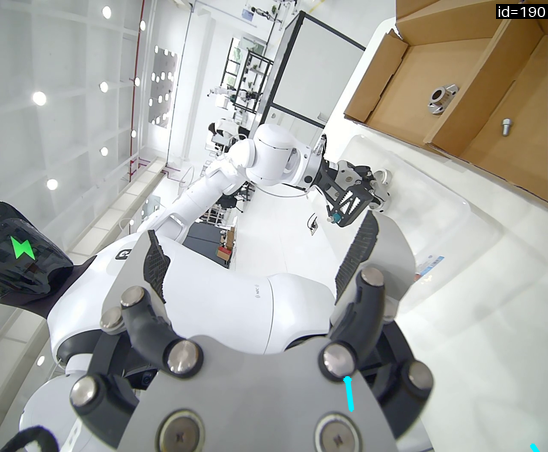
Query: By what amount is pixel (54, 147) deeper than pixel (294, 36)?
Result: 333 cm.
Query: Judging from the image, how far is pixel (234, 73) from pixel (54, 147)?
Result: ~476 cm
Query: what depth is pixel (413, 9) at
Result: Around 42 cm.
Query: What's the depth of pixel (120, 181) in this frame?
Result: Approximately 643 cm.
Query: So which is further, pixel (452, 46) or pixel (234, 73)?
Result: Farther: pixel (234, 73)
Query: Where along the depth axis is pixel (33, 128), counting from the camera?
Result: 362 cm from the camera.
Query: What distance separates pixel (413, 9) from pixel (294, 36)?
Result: About 55 cm.
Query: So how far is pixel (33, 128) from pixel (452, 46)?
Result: roughly 584 cm
